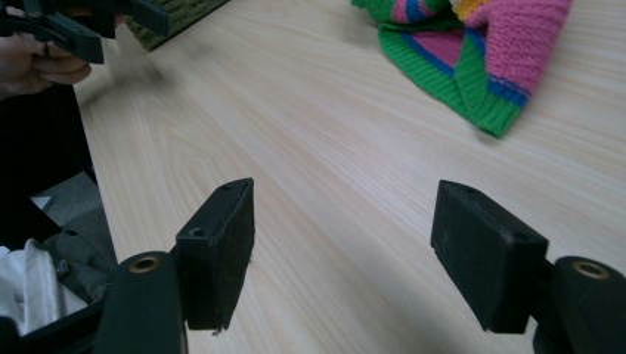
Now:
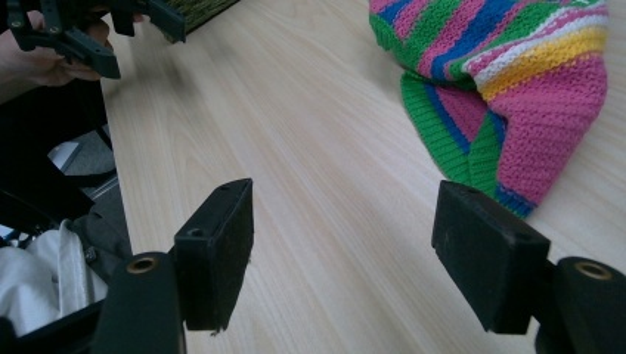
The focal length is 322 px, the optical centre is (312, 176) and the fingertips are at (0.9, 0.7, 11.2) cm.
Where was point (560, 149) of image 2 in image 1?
[542, 37]
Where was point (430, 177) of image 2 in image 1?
[422, 103]
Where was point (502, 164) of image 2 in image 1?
[489, 55]
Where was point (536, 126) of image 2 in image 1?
[516, 15]
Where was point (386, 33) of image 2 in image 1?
out of view
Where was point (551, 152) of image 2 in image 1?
[534, 39]
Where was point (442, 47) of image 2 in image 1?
out of view
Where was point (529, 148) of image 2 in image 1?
[512, 35]
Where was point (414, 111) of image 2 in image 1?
[394, 55]
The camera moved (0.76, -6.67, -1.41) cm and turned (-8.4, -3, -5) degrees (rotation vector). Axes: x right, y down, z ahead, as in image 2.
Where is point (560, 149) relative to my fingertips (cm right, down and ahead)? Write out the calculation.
In image 1: (542, 37)
Lens distortion: small
Without the rotation = (542, 37) rotated by (8.4, 3, 5) degrees = (603, -6)
Disparity in y = -6 - 149 = -155 px
Pixels from centre = -6 - 176 = -182 px
Depth = (focal length * move down - pixels from centre * move ahead) / disparity = (322 * (-6.67) - (-182) * (-1.41)) / (-155) = (-2147.74 - 256.62) / (-155) = -2404.36 / (-155) = 15.5 cm
Right of the camera ~ 12.1 cm
Down from the camera ~ -1.3 cm
From the fingertips = (right, down, depth) - fingertips = (12.1, -1.3, 15.5) - (0.9, 0.7, 11.2) = (11.2, -2.0, 4.3) cm
Between the fingers? no
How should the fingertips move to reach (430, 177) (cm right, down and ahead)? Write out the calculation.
In image 1: (422, 103)
Lens distortion: small
Without the rotation = (422, 103) rotated by (8.4, 3, 5) degrees = (455, 61)
Disparity in y = 61 - 177 = -116 px
Pixels from centre = 61 - 176 = -115 px
Depth = (focal length * move down - pixels from centre * move ahead) / disparity = (322 * (-6.67) - (-115) * (-1.41)) / (-116) = (-2147.74 - 162.15) / (-116) = -2309.89 / (-116) = 19.9 cm
Right of the camera = (x - centre x) * depth / focal length = (430 - 312) * 19.9 / 322 = 7.3 cm
Down from the camera = (y - centre y) * depth / focal length = (177 - 176) * 19.9 / 322 = 0.1 cm
From the fingertips = (right, down, depth) - fingertips = (7.3, 0.1, 19.9) - (0.9, 0.7, 11.2) = (6.4, -0.6, 8.7) cm
Between the fingers? no
